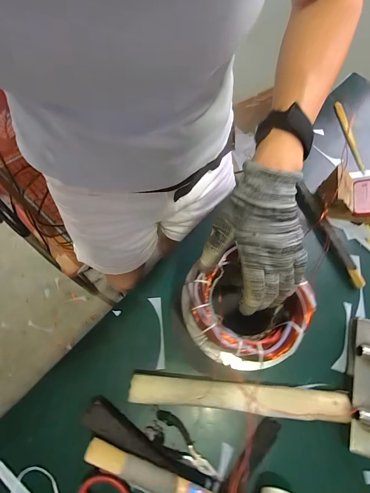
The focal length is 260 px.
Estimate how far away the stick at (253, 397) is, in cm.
40.4
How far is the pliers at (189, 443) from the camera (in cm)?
38.8
